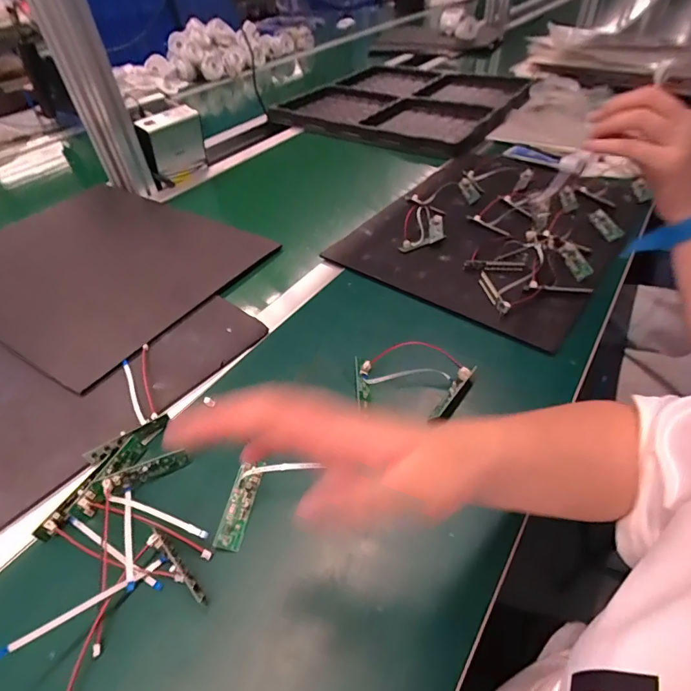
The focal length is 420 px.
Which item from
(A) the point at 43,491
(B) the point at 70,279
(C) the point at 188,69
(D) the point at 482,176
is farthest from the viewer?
(C) the point at 188,69

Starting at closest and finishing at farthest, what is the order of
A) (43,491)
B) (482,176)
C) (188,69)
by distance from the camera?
(43,491), (482,176), (188,69)

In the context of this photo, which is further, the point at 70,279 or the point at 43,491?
the point at 70,279

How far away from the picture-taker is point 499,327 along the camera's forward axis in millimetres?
524

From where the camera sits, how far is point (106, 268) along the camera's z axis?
0.665 m

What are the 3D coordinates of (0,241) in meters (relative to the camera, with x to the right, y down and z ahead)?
(-0.631, -0.191, 0.775)

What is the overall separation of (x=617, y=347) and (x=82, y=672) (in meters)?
0.790

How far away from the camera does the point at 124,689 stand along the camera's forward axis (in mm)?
298

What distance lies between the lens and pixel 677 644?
191 mm

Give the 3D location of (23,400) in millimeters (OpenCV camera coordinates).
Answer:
(-367, 62, 484)

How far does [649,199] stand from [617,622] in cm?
67.8

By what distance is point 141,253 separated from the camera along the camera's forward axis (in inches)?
26.70

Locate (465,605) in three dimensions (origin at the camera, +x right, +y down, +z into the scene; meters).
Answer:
(0.089, 0.193, 0.316)

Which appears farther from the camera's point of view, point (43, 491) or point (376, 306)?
point (376, 306)

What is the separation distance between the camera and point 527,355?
498mm

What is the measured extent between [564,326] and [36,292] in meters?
0.742

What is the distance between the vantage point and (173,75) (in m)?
1.378

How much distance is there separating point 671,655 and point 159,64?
1.909m

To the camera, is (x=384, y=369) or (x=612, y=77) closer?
(x=384, y=369)

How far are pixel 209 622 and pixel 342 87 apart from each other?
1.291m

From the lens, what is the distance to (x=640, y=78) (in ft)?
3.914

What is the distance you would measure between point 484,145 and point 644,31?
1.813 metres

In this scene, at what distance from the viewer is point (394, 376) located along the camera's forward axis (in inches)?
18.45
